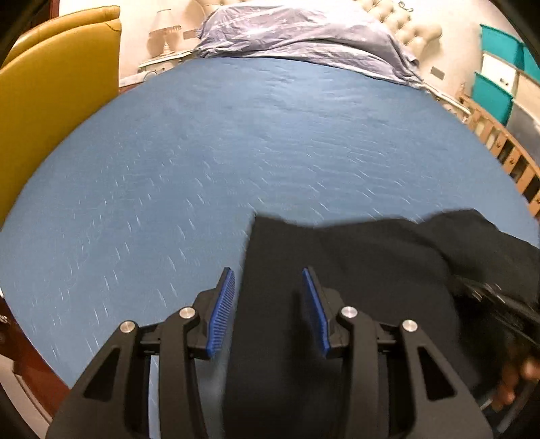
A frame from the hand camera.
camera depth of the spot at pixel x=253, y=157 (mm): 289
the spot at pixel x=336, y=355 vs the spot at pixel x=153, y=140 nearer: spot at pixel x=336, y=355
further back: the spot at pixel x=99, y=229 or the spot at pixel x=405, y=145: spot at pixel x=405, y=145
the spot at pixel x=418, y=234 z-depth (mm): 188
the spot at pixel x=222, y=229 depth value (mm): 212
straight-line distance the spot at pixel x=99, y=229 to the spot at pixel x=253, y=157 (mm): 237
